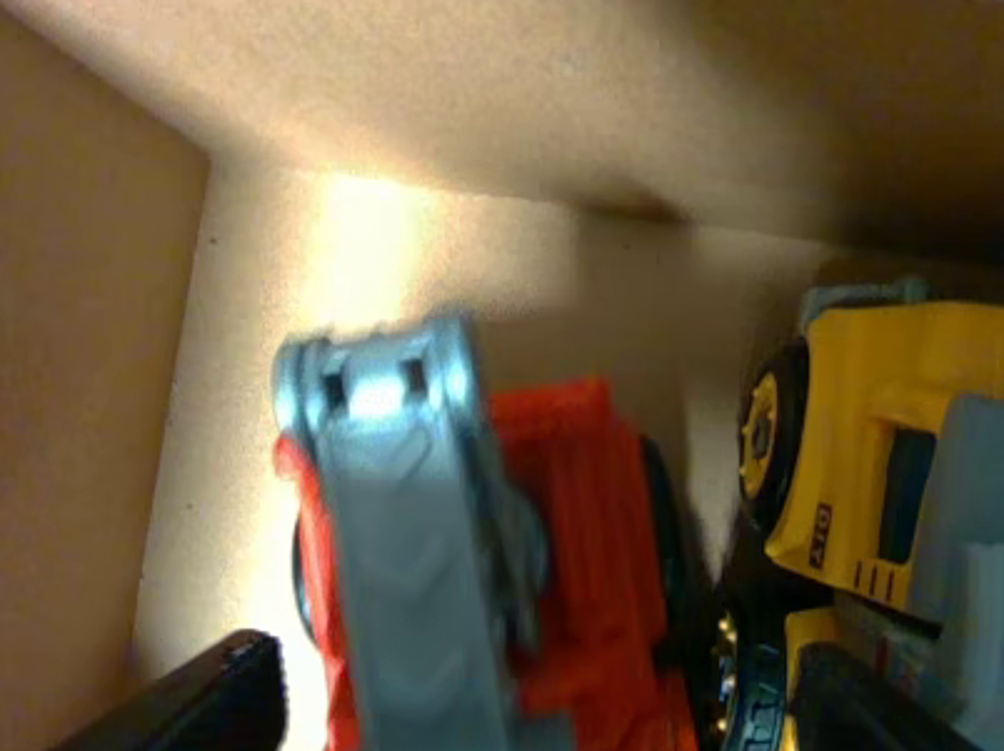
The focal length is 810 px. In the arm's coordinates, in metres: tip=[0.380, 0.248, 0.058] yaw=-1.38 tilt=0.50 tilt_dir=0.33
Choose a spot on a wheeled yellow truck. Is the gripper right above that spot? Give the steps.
Wheeled yellow truck: at (892, 350)
Spot straight below the gripper: (530, 702)
Offset right in the picture ~ 0.046 m
Offset up in the picture ~ 0.043 m
Picture right, in the arm's axes = (cos(yaw), sin(yaw)) = (cos(-1.38), sin(-1.38)) = (0.190, -0.982)
Picture up, in the arm's axes = (-sin(yaw), cos(yaw)) = (0.982, 0.190)
Move = offset right * picture right + offset up * picture up = 0.046 * (0.190, -0.982) + 0.043 * (0.982, 0.190) = (0.051, -0.037) m
Target = tip + move = (0.380, 0.248) + (0.051, -0.037) = (0.431, 0.211) m
Distance to move = sqrt(0.051**2 + (-0.037)**2) = 0.063 m
Lined up (within 0.02 m)? 0.063 >= 0.02, so no
